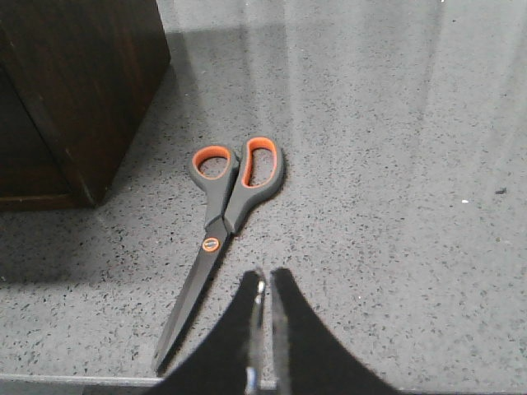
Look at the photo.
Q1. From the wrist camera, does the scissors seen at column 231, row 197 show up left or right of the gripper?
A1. Pretty sure it's left.

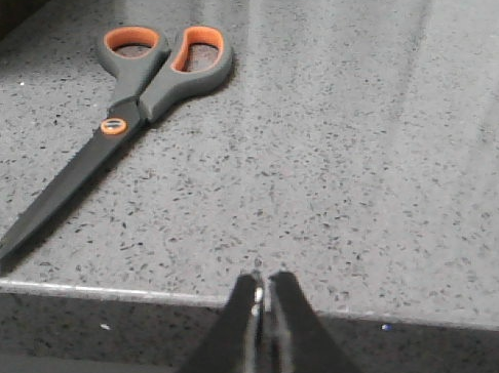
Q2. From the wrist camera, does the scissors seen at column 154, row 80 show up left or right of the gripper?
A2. Pretty sure it's left.

